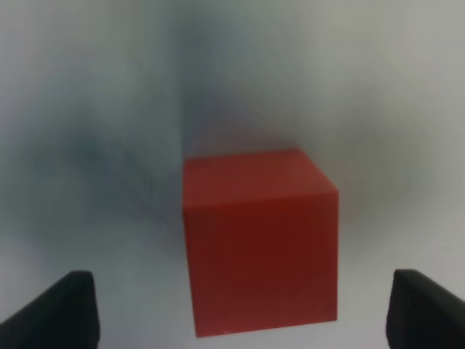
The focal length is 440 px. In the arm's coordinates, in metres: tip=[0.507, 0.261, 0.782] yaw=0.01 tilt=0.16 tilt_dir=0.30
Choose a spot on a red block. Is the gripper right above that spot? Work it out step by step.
Red block: pixel (261, 240)
Going straight down, the gripper lands at: (248, 284)
Error right in the picture ≈ 0.002 m
Error up in the picture ≈ 0.016 m
Picture right, in the arm's axes = (cos(yaw), sin(yaw)) = (cos(0.01), sin(0.01)) = (1.000, 0.010)
Picture up, in the arm's axes = (-sin(yaw), cos(yaw)) = (-0.010, 1.000)
Move = error right × picture right + error up × picture up = 0.002 × (1.000, 0.010) + 0.016 × (-0.010, 1.000) = (0.002, 0.016) m
Goal = tip + move = (0.507, 0.261) + (0.002, 0.016) = (0.509, 0.277) m
Distance to move = √(0.002² + 0.016²) = 0.016 m
Lined up (within 0.02 m)? 0.016 < 0.02, so yes
